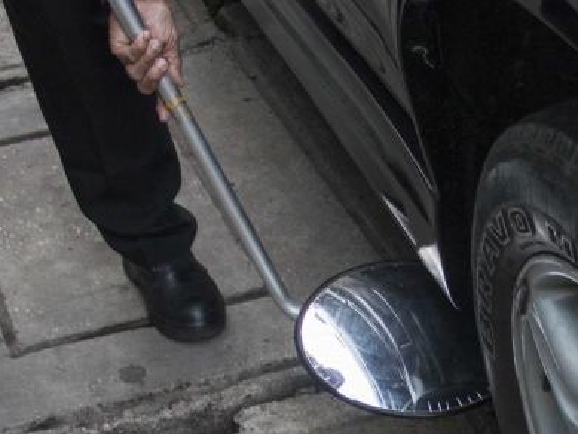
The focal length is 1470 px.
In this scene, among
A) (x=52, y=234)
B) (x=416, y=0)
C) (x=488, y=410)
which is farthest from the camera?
(x=52, y=234)

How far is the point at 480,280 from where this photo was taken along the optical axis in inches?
81.7

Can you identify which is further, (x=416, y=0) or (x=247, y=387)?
(x=247, y=387)

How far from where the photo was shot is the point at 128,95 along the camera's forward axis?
2650 millimetres

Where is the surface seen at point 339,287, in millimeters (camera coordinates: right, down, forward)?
(86, 120, 2503)

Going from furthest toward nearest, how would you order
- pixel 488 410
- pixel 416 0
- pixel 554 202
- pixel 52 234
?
pixel 52 234 > pixel 488 410 > pixel 416 0 > pixel 554 202

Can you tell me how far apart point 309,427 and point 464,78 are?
2.56ft

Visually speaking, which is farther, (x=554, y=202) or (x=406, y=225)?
(x=406, y=225)

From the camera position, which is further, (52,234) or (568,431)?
(52,234)

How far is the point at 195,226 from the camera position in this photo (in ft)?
9.40

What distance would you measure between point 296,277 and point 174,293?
0.31 meters

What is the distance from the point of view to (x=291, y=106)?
3.58m

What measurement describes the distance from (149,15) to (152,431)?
29.4 inches

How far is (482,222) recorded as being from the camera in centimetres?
201

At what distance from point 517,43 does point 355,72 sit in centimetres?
52

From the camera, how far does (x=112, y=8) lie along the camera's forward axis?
236 centimetres

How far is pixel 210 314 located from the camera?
9.25 ft

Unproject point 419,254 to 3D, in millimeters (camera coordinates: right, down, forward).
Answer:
(214, 62, 2399)

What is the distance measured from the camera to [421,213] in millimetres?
2341

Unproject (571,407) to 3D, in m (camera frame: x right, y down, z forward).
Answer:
(0.37, 0.25, 1.91)

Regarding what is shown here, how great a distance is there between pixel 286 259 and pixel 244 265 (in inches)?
3.5

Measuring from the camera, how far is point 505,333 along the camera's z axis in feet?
6.70

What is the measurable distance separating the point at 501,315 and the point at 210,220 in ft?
4.04
